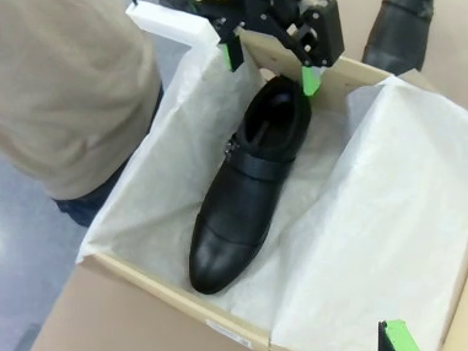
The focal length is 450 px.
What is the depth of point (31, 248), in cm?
165.3
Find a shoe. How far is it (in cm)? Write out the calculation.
Position in the image: (252, 182)
Edges: (205, 293), (290, 80)
Size in the image = sqrt((290 - 205)^2 + (293 - 80)^2) = 229 px
True size: about 26.8 cm
Distance from the camera = focal length * true size / size in the image = 450 * 26.8 / 229 = 52.7 cm
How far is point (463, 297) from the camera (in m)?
0.472
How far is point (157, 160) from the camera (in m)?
0.479
